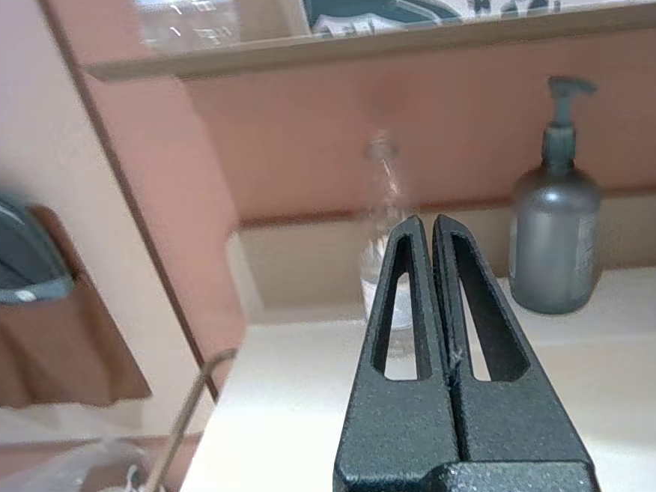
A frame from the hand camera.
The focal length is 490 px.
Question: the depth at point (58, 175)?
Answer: 52.9 centimeters

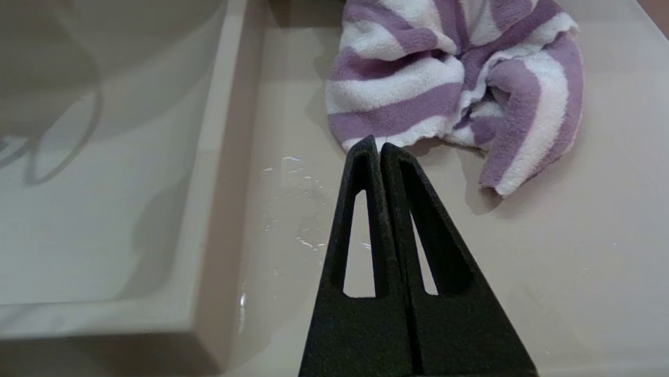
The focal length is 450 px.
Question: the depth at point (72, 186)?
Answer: 36.4 centimeters

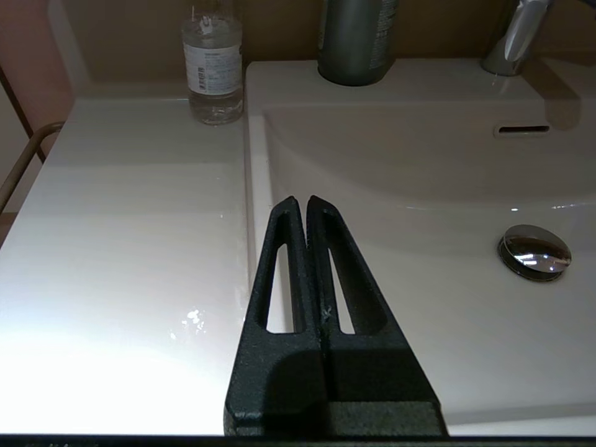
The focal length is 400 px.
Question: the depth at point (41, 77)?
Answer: 50.1 centimeters

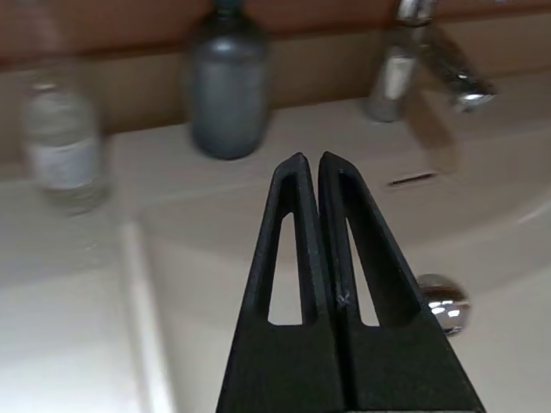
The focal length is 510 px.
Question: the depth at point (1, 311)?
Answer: 44.3 centimeters

